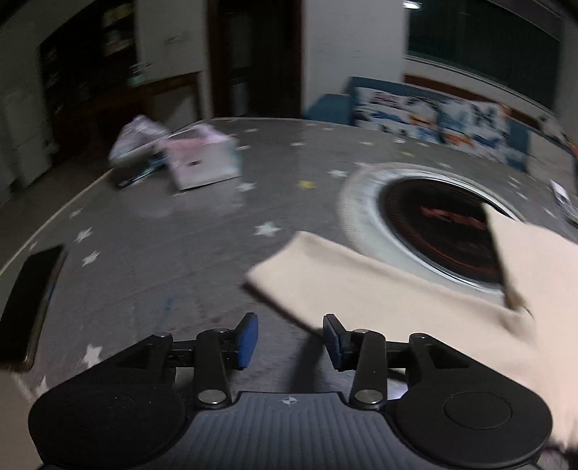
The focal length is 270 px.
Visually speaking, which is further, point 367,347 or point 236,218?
point 236,218

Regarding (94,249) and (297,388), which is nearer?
(297,388)

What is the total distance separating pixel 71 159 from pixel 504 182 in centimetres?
392.2

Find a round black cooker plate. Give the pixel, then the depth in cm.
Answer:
(441, 231), 27.6 cm

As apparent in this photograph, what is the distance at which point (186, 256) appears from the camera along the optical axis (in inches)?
9.32

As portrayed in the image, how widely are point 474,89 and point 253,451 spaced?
9.451 ft

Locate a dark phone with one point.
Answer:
(29, 304)

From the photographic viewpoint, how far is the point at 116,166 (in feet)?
1.14

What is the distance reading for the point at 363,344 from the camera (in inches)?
3.59

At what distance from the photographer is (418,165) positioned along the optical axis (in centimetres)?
41.9

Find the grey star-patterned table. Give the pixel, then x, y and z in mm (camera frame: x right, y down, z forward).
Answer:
[163,246], at (-128, -8, 248)

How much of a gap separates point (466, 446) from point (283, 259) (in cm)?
19.8

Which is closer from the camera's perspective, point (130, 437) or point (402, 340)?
point (130, 437)

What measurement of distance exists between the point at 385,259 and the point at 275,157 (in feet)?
0.85

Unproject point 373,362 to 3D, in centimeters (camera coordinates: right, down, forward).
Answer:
(2.6, 3.4, 7.8)

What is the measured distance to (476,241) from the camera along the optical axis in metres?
0.26

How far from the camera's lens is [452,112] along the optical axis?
1489mm

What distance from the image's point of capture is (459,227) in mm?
286

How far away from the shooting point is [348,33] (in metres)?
1.50

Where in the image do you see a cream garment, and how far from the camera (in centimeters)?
(361, 286), 21.1 centimeters

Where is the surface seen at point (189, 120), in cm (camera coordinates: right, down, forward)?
(-96.4, -127.0, 220.9)
